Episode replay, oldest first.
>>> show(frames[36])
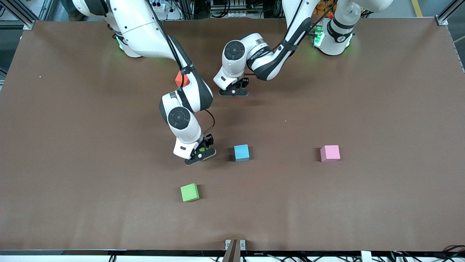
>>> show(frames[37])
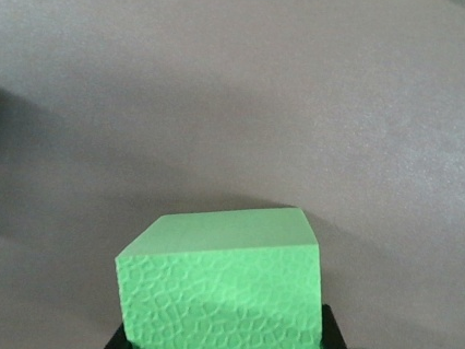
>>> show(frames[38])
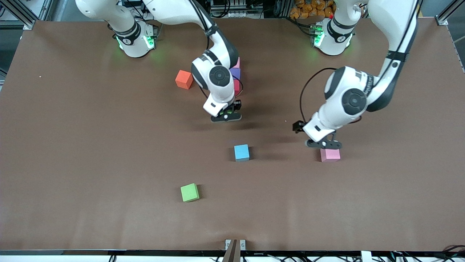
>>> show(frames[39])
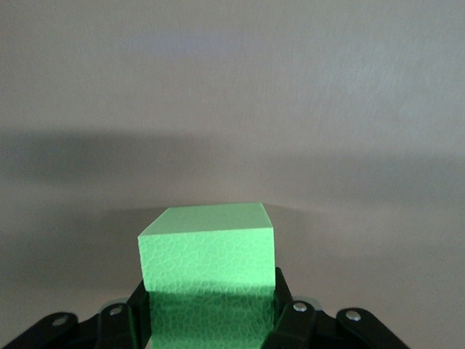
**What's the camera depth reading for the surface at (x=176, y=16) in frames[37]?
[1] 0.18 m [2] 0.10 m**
1

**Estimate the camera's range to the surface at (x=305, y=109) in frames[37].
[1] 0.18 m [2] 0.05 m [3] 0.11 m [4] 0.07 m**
1

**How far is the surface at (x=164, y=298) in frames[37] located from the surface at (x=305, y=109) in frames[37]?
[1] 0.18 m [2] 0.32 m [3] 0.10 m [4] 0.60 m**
3

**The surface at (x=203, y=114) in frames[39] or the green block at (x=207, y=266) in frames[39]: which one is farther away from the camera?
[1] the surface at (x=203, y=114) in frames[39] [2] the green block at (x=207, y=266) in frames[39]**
1

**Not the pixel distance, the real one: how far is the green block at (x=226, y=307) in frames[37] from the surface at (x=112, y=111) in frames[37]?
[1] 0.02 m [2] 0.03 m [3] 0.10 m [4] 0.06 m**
3

